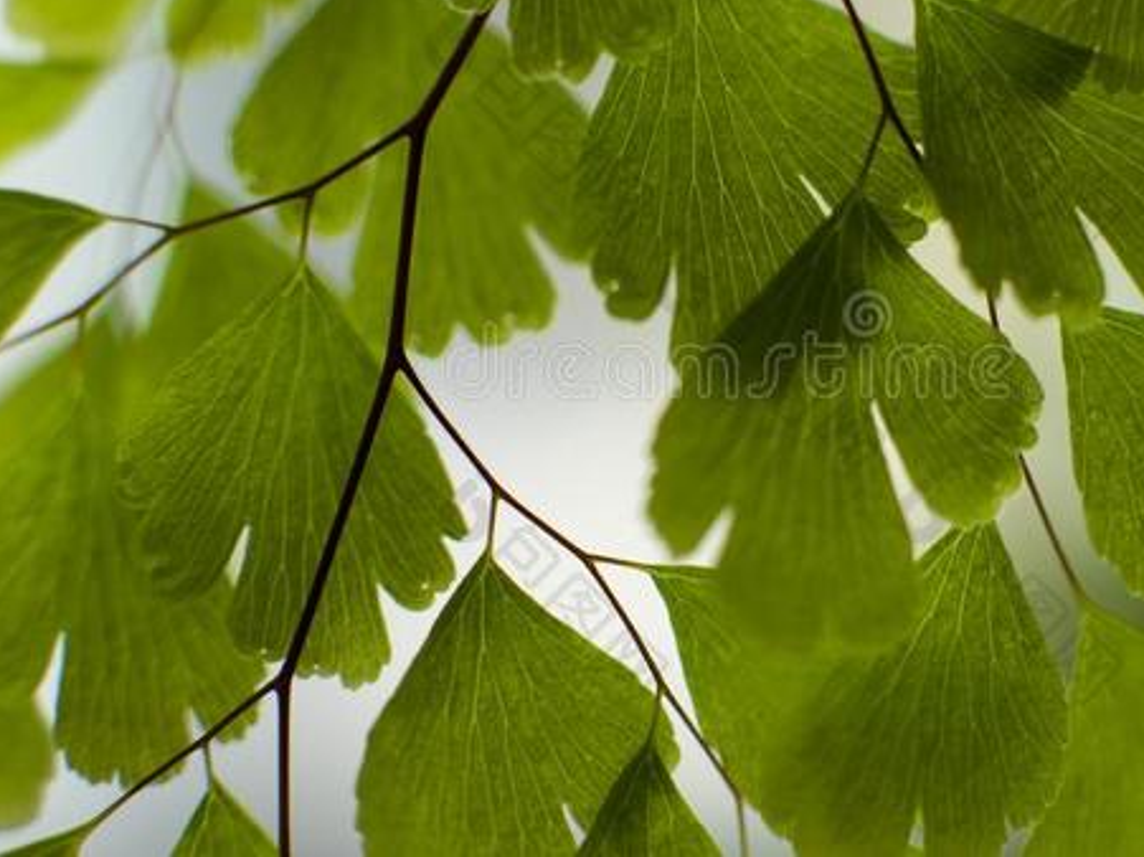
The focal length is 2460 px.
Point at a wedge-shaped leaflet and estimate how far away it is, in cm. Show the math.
Location: (825, 434)
Endpoints: (749, 617), (922, 272)
Apparent size = √((922 − 749)² + (617 − 272)²) = 386 px
Real size ≈ 1.4 cm
Distance from the camera = focal length × real size ÷ apparent size = 2460 × 1.4 ÷ 386 = 8.9 cm
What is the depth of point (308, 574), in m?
0.104
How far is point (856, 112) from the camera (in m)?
0.100
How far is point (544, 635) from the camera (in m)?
0.105
